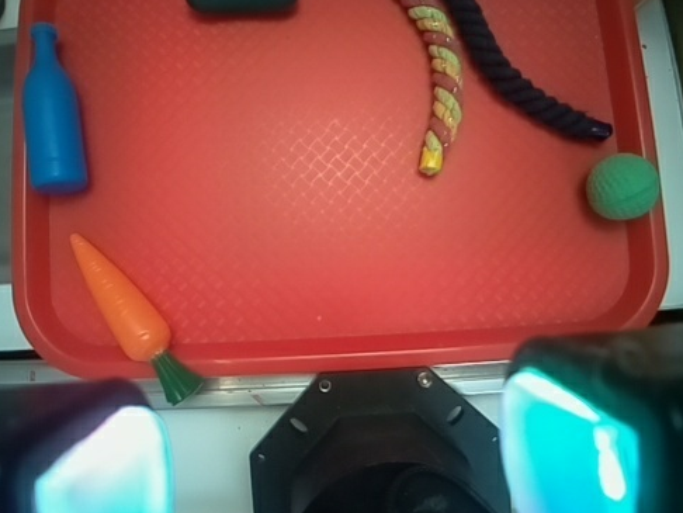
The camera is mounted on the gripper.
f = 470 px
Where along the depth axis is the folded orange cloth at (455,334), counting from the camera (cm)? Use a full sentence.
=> I can't find the folded orange cloth in this picture.
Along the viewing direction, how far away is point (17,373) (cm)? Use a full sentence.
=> The camera's distance to point (17,373) comes out to 29.1 centimeters.
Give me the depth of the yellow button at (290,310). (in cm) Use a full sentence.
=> This photo doesn't show any yellow button.
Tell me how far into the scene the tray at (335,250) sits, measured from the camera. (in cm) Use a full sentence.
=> The range from the camera to the tray at (335,250) is 29.5 centimeters.
